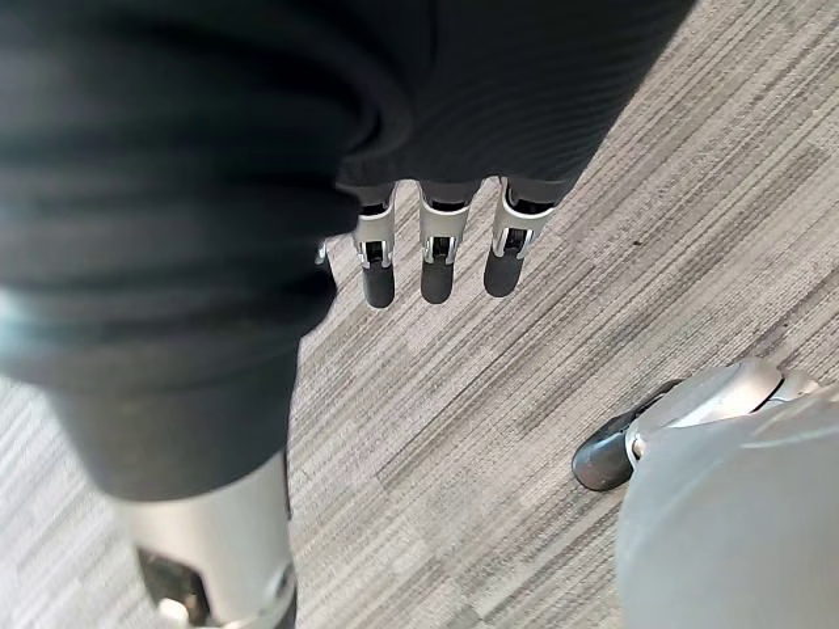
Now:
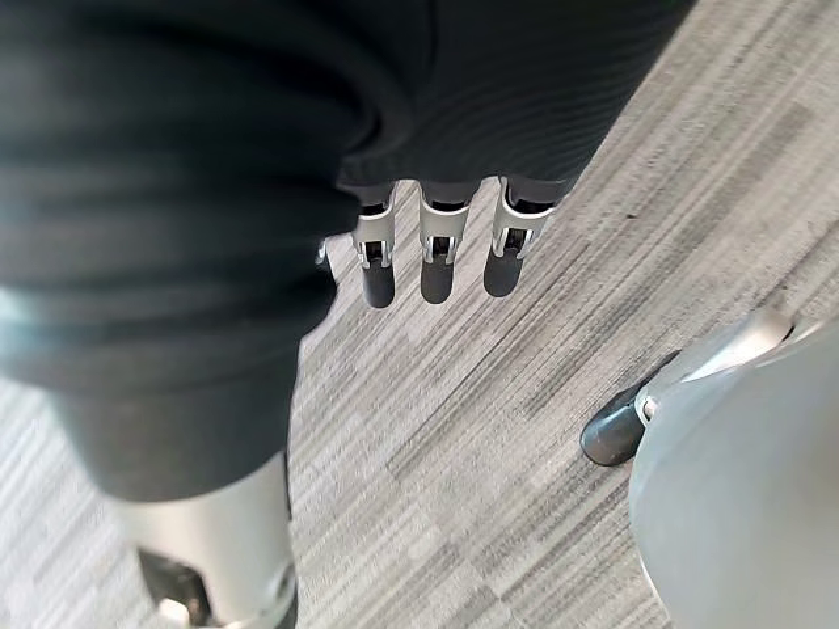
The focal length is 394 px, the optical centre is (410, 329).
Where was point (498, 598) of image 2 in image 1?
[481, 619]
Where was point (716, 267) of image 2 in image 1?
[718, 300]
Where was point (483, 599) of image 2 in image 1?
[465, 619]
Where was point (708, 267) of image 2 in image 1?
[710, 299]
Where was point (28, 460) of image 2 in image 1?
[19, 443]
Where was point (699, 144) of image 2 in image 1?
[709, 177]
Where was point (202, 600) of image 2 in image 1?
on the gripper
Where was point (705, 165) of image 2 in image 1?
[714, 198]
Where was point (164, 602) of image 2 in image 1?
on the gripper
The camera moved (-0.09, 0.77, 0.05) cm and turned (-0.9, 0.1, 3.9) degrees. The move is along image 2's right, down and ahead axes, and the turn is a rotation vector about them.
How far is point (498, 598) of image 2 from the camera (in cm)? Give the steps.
In image 1: (481, 619)
Lens distortion: small
Without the rotation = (481, 619) rotated by (0.9, -0.1, -3.9) degrees = (499, 604)
Disparity in y = 604 − 598 = 6 px, too small to triangulate
Estimated depth ≈ 57.9 cm
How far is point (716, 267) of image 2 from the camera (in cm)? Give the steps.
In image 1: (718, 300)
Lens distortion: small
Without the rotation = (718, 300) rotated by (0.9, -0.1, -3.9) degrees = (715, 273)
Disparity in y = 273 − 267 = 6 px, too small to triangulate
Estimated depth ≈ 53.3 cm
